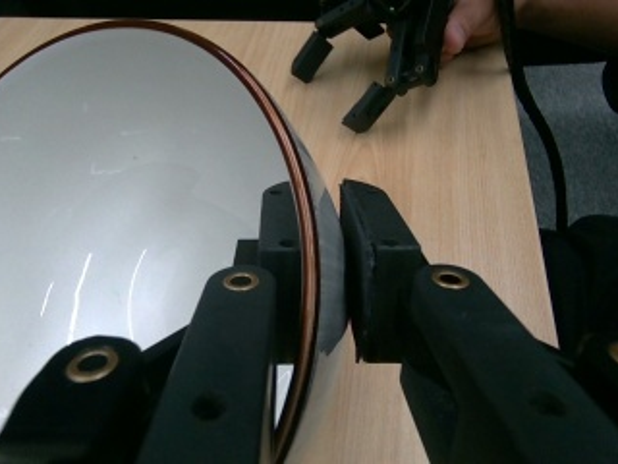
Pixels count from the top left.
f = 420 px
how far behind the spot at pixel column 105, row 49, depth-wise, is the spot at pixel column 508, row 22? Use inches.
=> 8.7in.
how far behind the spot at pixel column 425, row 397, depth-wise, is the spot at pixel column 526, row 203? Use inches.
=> 8.6in.
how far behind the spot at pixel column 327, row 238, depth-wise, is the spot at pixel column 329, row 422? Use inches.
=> 5.1in.
